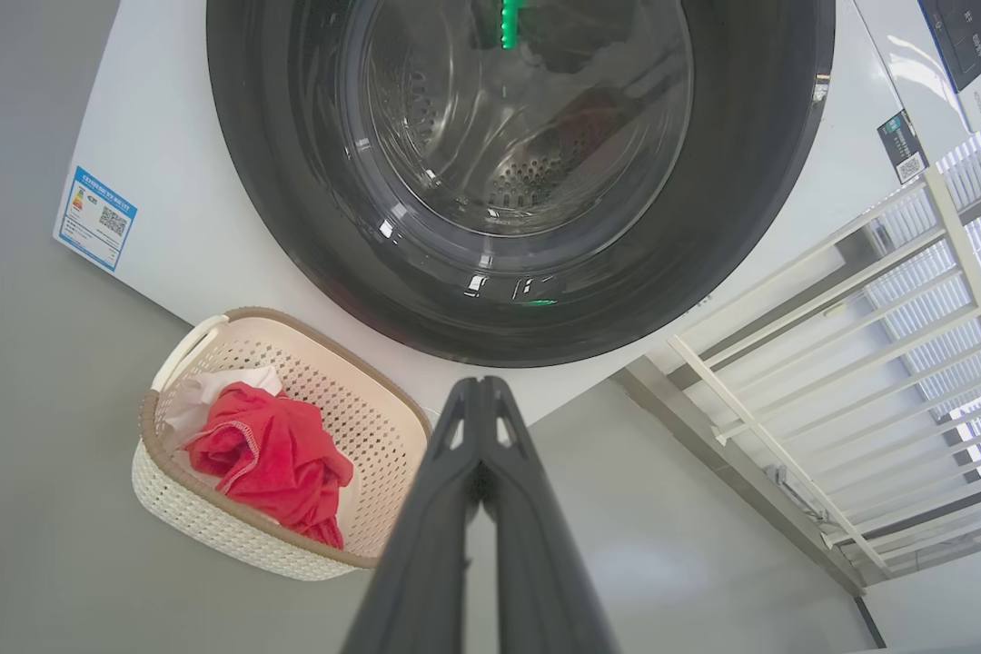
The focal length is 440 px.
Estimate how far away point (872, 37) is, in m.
0.313
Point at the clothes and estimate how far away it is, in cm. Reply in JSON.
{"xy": [273, 459], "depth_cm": 38.0}
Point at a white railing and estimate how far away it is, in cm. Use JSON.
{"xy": [925, 336], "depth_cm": 142.2}
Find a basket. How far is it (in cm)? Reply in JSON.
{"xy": [198, 531], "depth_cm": 40.5}
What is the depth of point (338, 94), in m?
0.380
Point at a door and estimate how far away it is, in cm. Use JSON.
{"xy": [278, 227], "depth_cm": 42.1}
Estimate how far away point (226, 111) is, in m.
0.358
